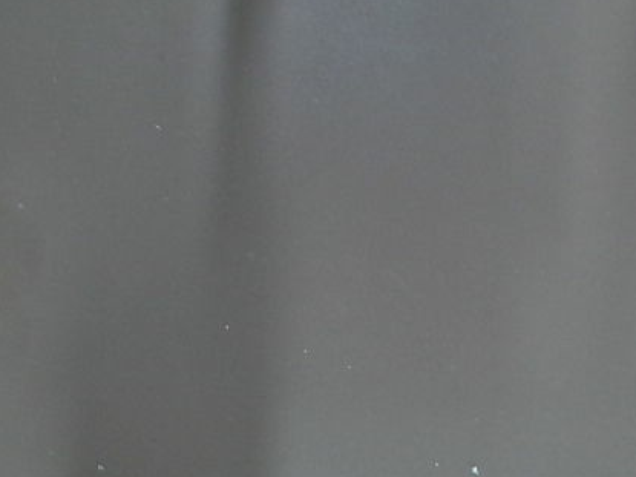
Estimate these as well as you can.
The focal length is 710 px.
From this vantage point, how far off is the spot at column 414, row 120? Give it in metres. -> The camera sees the spot at column 414, row 120 at a depth of 0.349m.
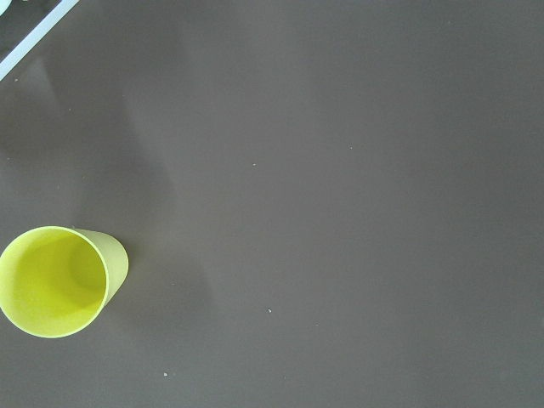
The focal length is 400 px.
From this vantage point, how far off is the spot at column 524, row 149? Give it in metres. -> The camera sees the spot at column 524, row 149 at a depth of 0.367m.
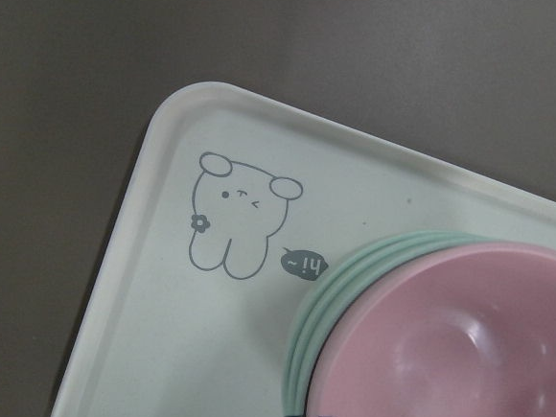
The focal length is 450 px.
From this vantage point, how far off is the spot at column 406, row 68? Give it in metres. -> The camera sees the spot at column 406, row 68 at a depth of 0.260m.
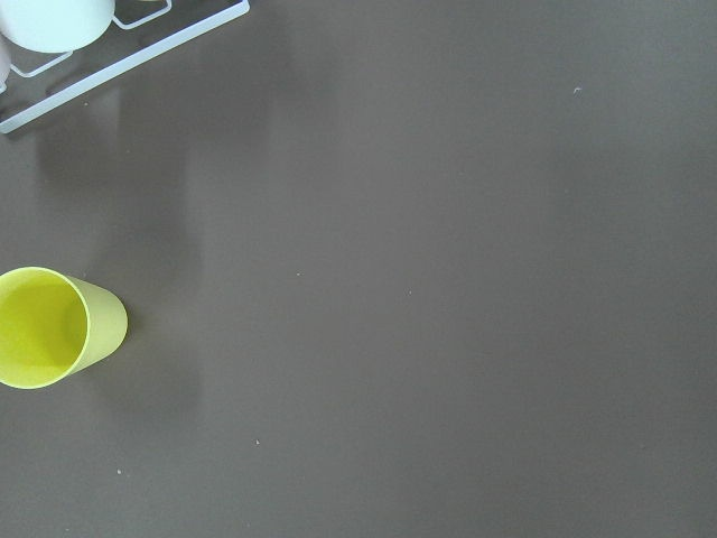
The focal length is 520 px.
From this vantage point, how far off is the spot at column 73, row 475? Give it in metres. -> The camera sees the spot at column 73, row 475 at a depth of 0.392m.
